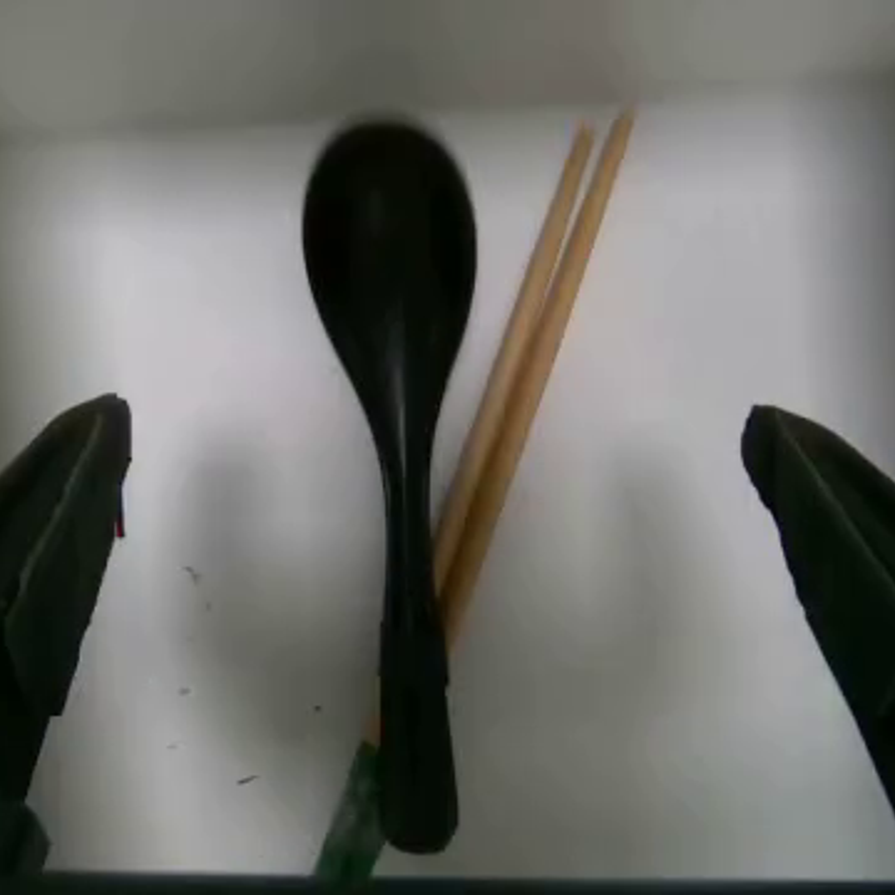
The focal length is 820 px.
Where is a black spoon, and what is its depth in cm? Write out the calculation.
Location: (389, 210)
Edges: (390, 123), (390, 844)
Apparent size = 844 − 123 = 721 px
Real size ≈ 17.7 cm
Depth = focal length × real size ÷ apparent size = 820 × 17.7 ÷ 721 = 20.1 cm
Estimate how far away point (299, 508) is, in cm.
20.7
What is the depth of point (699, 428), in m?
0.22
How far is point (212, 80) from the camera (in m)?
0.18
